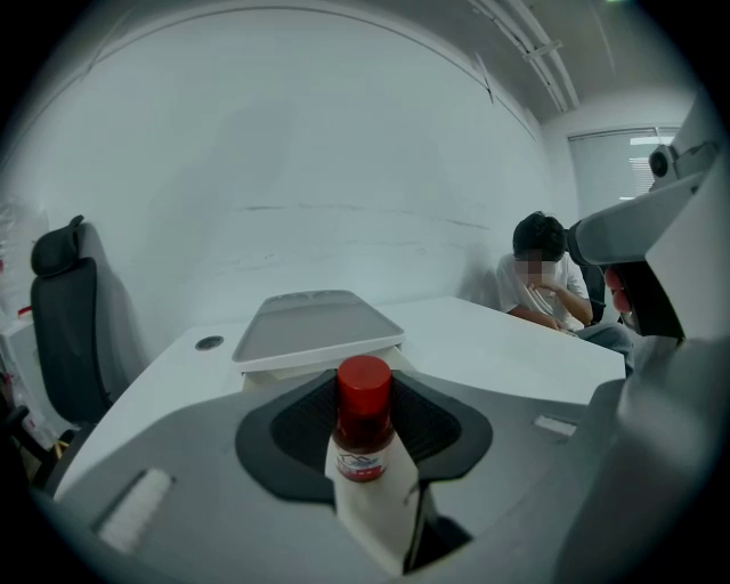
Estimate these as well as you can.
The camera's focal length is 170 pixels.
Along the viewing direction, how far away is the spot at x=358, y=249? 509 mm.
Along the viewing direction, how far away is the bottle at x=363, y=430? 85 mm.
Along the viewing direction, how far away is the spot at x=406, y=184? 521 mm.
